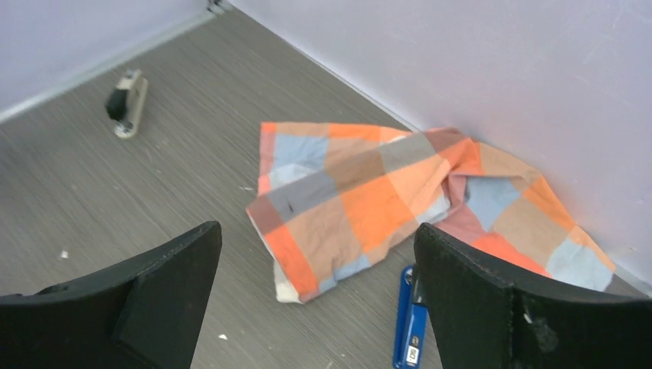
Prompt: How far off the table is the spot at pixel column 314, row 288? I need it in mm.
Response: 44 millimetres

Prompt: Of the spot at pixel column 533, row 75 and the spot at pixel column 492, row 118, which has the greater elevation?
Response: The spot at pixel column 533, row 75

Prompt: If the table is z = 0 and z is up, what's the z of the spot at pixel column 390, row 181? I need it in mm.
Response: 45 millimetres

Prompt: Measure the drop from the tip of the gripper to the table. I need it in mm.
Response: 379 millimetres

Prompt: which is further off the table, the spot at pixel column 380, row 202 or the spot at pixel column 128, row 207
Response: The spot at pixel column 380, row 202

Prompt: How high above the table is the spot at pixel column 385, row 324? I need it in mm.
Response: 0 millimetres

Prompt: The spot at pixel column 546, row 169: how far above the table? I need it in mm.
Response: 78 millimetres

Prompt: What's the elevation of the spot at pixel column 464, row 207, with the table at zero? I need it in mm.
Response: 36 millimetres

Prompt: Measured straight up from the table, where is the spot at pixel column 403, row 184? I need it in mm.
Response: 49 millimetres

